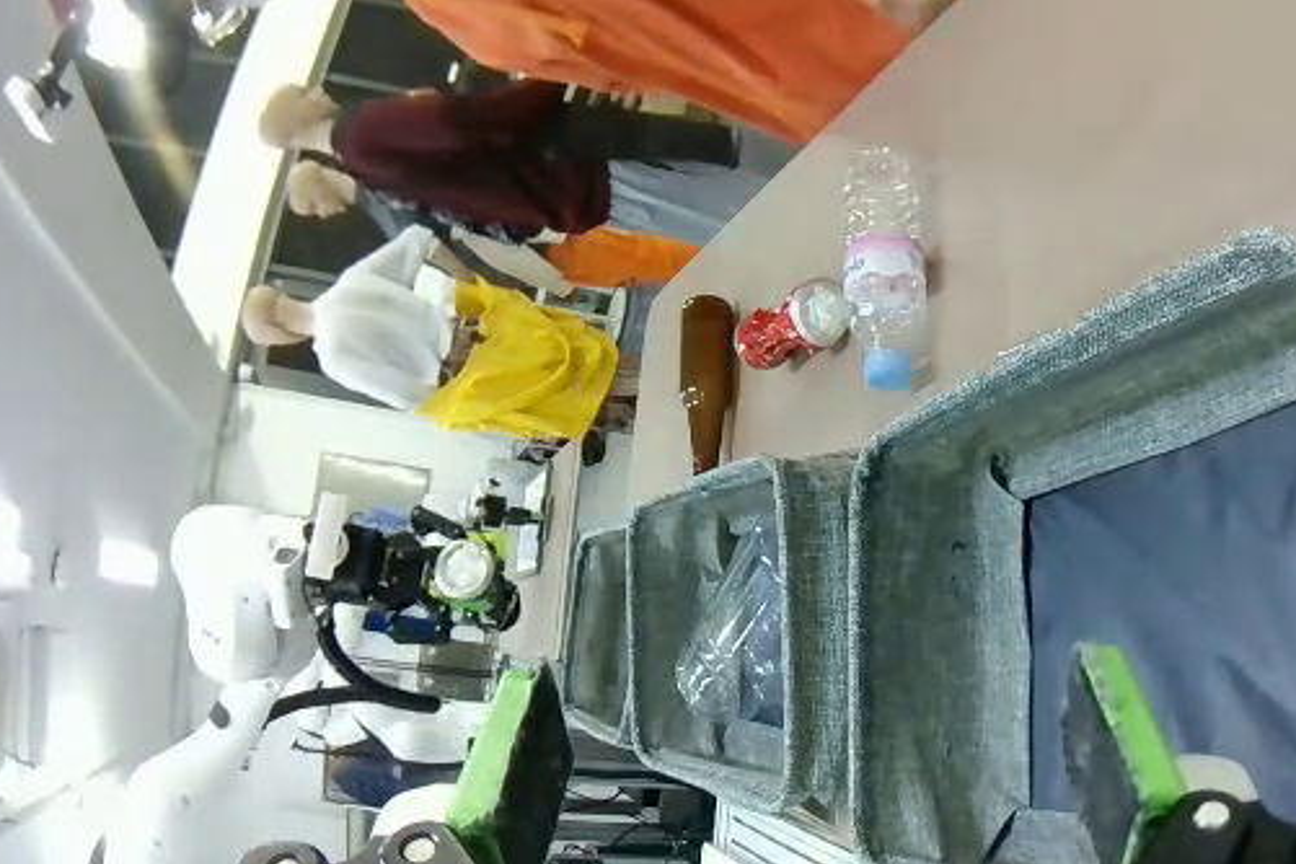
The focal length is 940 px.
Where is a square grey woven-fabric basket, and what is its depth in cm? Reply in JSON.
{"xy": [790, 495], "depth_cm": 54.8}
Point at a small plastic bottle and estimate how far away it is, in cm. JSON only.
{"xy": [880, 190], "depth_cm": 61.5}
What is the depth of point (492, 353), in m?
2.57
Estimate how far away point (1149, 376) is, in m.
0.37
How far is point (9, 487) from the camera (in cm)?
232.3
